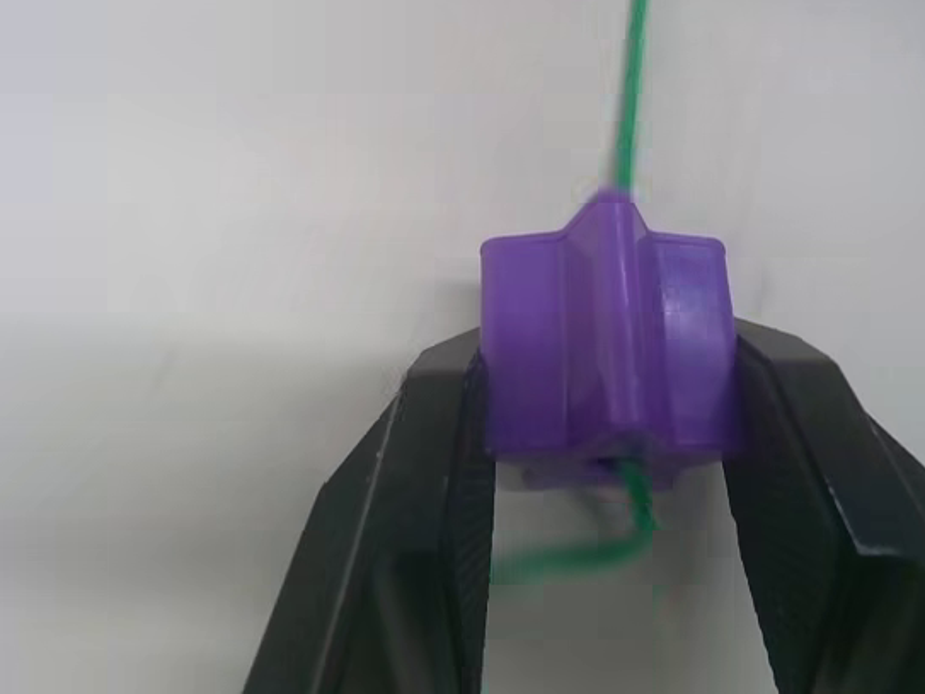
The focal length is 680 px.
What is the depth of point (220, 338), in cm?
10.6
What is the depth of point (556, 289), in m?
0.09
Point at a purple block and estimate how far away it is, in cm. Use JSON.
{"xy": [609, 335], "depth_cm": 7.5}
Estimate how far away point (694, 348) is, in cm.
8.1
